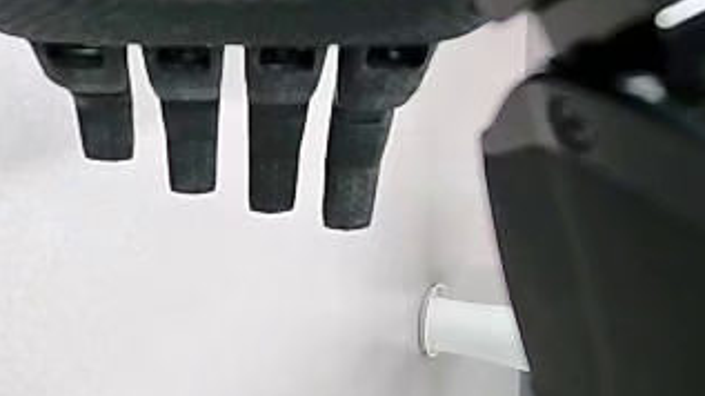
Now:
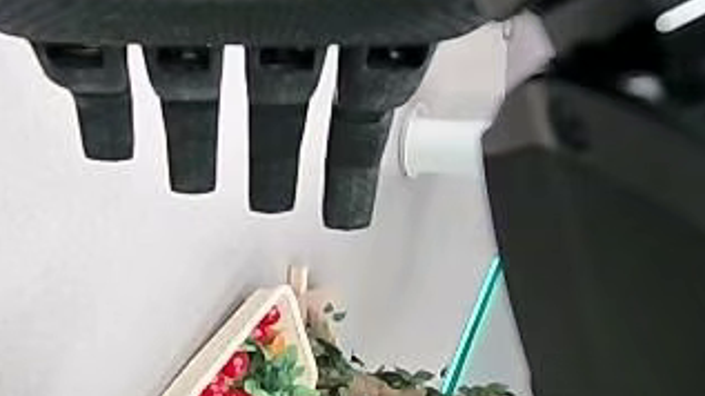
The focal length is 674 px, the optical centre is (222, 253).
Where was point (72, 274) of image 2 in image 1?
out of view
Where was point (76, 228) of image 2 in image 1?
out of view
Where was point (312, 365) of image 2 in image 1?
out of view
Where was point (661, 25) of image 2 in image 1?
on the gripper
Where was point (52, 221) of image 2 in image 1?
out of view
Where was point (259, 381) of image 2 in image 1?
out of view
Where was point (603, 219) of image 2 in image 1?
on the gripper
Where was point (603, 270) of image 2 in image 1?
on the gripper
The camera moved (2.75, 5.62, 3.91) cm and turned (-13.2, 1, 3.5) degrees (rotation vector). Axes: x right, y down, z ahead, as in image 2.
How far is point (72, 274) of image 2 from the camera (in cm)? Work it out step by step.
Same point in image 1: out of view, so can't triangulate
Depth ≈ 101.4 cm
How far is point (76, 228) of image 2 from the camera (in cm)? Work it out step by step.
Same point in image 1: out of view, so can't triangulate
Depth ≈ 101.3 cm
